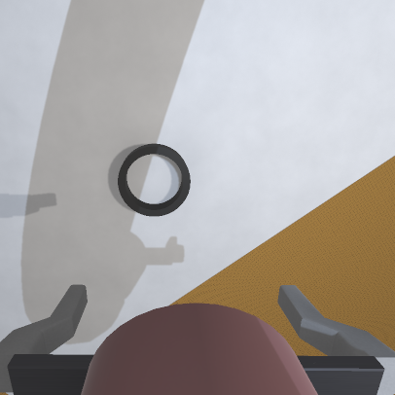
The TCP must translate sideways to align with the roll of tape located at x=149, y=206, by 28 millimeters left.
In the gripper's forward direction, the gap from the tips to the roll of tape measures 249 millimeters.
